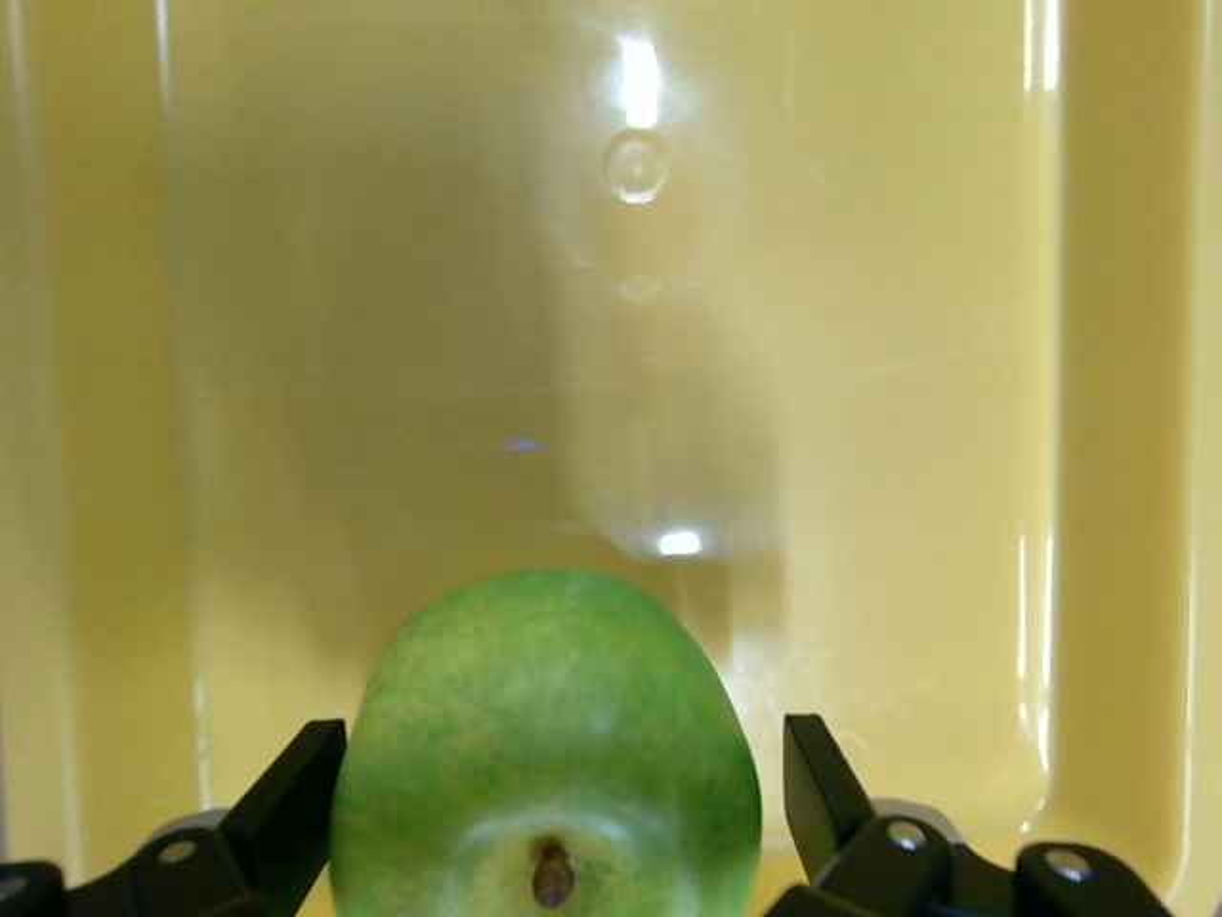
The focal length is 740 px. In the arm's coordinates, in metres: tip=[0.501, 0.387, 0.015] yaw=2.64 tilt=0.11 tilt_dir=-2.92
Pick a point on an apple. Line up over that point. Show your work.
Apple: pixel (545, 753)
Where the gripper would land: (566, 730)
Error right in the picture ≈ -0.004 m
Error up in the picture ≈ 0.017 m (measured in the arm's xy plane; from this camera angle, the point appears below the landing spot)
Picture right, in the arm's axes = (cos(yaw), sin(yaw)) = (cos(2.64), sin(2.64)) = (-0.877, 0.481)
Picture up, in the arm's axes = (-sin(yaw), cos(yaw)) = (-0.481, -0.877)
Move = error right × picture right + error up × picture up = -0.004 × (-0.877, 0.481) + 0.017 × (-0.481, -0.877) = (-0.005, -0.017) m
Goal = tip + move = (0.501, 0.387) + (-0.005, -0.017) = (0.496, 0.370) m
Length of the move = √((-0.005)² + (-0.017)²) = 0.018 m
Lined up before the move (within 0.02 m)? 0.018 < 0.02, so yes
